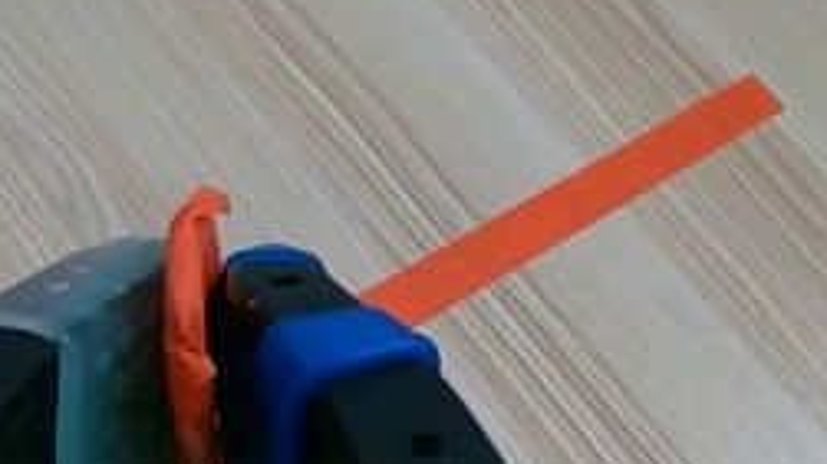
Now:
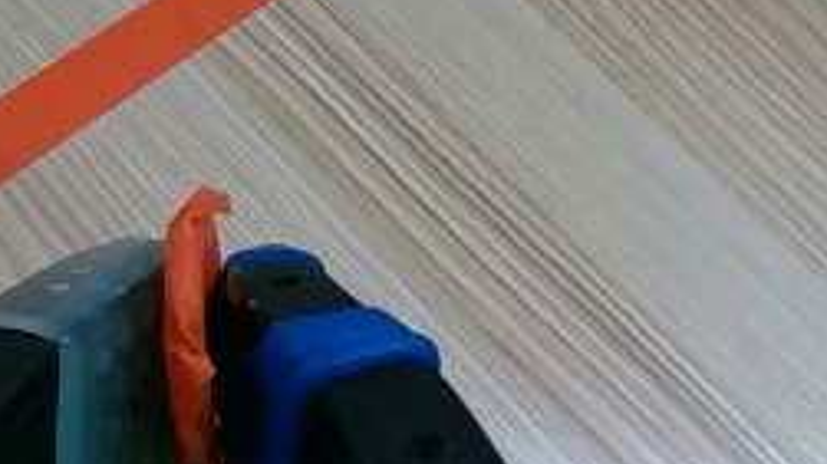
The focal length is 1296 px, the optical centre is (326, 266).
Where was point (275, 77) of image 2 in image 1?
[493, 346]
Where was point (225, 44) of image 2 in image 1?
[454, 314]
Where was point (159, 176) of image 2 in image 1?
hidden
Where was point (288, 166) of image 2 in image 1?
[498, 422]
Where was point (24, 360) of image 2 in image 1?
on the gripper
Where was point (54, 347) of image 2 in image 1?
on the gripper
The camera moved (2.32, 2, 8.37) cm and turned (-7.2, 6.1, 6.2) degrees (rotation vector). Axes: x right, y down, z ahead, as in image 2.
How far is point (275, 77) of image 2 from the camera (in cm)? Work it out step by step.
Match in image 1: (493, 346)
Lens distortion: small
Corrected for the turn = (493, 346) rotated by (7.2, -6.1, -6.2) degrees = (353, 172)
Shift in y = 172 - 77 = 95 px
Pixels from centre = 172 - 266 = -94 px
Depth = (focal length * move down - pixels from centre * move ahead) / shift = (1296 * 2 - (-94) * 8.37) / 95 = (2592 - (-786.78)) / 95 = 3378.78 / 95 = 35.6 cm
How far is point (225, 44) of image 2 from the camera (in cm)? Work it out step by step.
Match in image 1: (454, 314)
Lens distortion: small
Corrected for the turn = (454, 314) rotated by (7.2, -6.1, -6.2) degrees = (312, 144)
Shift in y = 144 - 44 = 100 px
Pixels from centre = 144 - 266 = -122 px
Depth = (focal length * move down - pixels from centre * move ahead) / shift = (1296 * 2 - (-122) * 8.37) / 100 = (2592 - (-1021.14)) / 100 = 3613.14 / 100 = 36.1 cm
